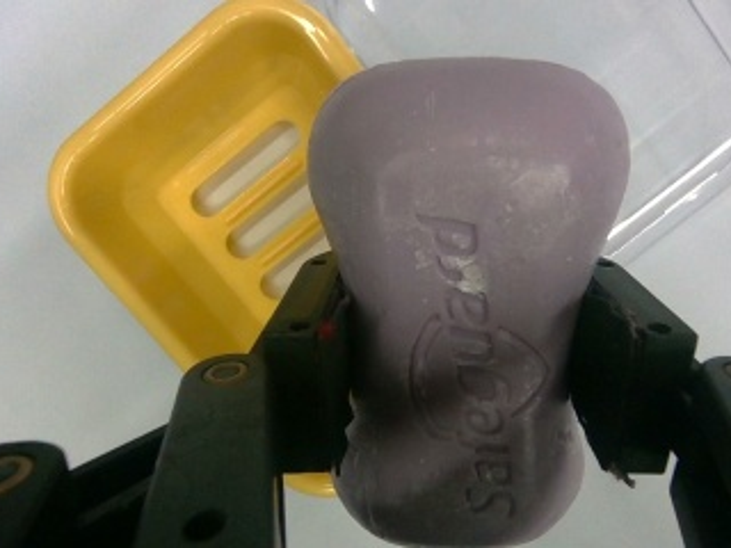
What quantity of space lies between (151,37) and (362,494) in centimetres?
15.4

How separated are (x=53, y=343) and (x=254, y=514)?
171 millimetres

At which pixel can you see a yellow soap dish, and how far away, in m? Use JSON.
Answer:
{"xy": [172, 206], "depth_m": 0.162}

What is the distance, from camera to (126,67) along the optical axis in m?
0.166

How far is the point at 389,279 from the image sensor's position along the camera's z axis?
7.3 centimetres

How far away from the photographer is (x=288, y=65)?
5.74 inches

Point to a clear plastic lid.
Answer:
[681, 103]

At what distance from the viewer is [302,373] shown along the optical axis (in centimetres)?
7.4

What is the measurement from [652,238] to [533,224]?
0.397 ft

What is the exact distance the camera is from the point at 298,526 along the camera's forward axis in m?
0.194

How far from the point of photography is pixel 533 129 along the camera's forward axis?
68 mm

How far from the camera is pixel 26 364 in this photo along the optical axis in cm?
18.9

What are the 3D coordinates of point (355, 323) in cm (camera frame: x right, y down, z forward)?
(-0.2, 0.8, 8.4)

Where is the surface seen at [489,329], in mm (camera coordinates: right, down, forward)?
(18, 8, 72)

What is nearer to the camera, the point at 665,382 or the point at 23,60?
the point at 665,382

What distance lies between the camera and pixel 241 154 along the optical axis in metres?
0.160

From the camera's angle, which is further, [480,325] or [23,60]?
[23,60]

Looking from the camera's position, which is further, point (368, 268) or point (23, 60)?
point (23, 60)

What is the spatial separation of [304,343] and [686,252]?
0.495 feet
